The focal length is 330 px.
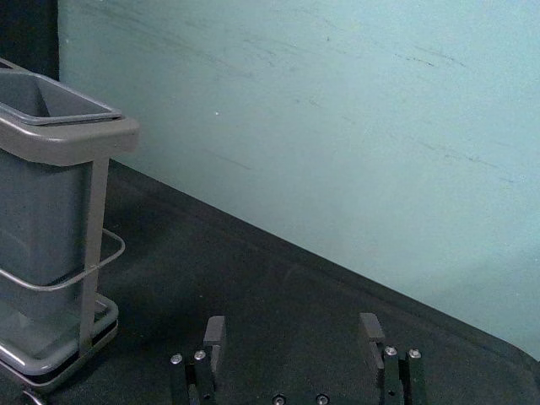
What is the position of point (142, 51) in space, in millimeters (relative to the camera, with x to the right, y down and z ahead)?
(-289, -344, 748)

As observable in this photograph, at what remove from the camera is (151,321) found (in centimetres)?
27.6

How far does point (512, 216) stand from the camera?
641 mm

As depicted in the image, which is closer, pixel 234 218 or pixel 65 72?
pixel 234 218

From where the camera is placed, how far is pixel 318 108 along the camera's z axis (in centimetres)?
67.6

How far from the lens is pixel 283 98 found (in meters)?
0.690

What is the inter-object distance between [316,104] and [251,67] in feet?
0.512

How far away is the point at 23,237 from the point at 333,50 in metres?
0.611

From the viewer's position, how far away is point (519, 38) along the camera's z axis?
0.539m

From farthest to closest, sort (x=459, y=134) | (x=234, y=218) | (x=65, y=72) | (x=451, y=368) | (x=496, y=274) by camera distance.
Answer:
(x=65, y=72)
(x=496, y=274)
(x=459, y=134)
(x=234, y=218)
(x=451, y=368)

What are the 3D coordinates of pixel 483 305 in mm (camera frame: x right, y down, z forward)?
(471, 225, 727)

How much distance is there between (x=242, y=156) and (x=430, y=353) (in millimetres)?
550

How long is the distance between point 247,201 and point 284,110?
23.3cm

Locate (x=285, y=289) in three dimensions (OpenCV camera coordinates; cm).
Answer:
(1.7, 9.3, 35.8)

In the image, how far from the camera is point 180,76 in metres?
0.740

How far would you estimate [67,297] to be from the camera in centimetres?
18.6

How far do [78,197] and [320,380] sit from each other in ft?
0.770

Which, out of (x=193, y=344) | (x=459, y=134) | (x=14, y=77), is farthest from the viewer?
(x=459, y=134)

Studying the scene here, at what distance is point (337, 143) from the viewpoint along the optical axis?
2.267 feet

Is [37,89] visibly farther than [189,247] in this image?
No

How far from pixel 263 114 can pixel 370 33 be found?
257 mm

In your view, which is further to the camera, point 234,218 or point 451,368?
point 234,218

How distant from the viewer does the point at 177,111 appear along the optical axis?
776 mm
